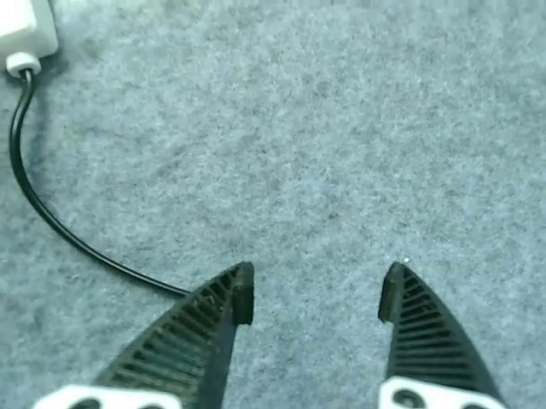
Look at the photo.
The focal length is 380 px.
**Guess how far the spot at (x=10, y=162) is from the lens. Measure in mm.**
154

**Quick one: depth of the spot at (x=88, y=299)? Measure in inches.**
5.7

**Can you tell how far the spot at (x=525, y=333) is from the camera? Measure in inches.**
5.9

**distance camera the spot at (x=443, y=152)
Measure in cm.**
16.3

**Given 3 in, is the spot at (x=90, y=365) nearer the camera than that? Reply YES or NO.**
NO

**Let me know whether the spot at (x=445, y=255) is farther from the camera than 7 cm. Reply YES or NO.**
YES

